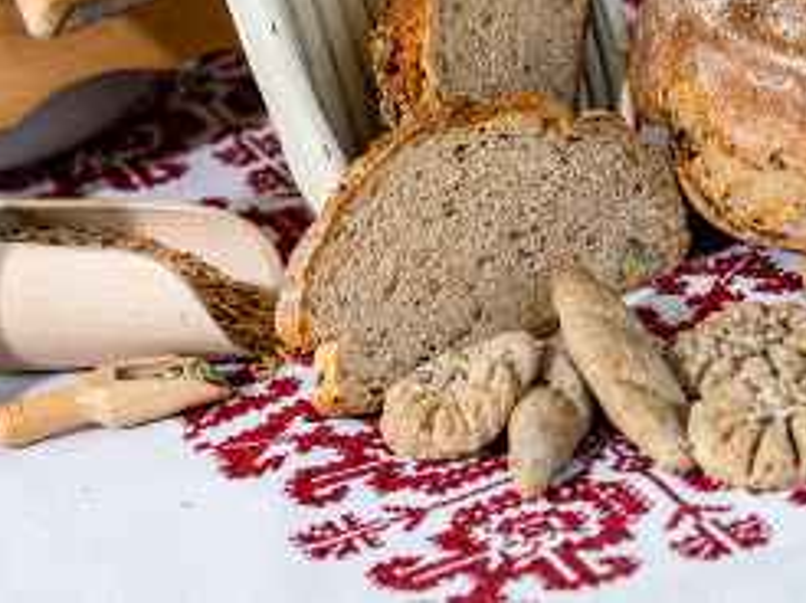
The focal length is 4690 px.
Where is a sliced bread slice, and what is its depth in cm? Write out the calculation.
Location: (470, 237)
Opposite edges: (280, 329), (660, 152)
Apparent size = sqrt((660 - 280)^2 + (329 - 152)^2) = 419 px
True size ≈ 15.1 cm
Distance = focal length * true size / apparent size = 4690 * 15.1 / 419 = 169.0 cm
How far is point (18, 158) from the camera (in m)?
1.947
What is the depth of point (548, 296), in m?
1.708
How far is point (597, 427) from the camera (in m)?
1.650
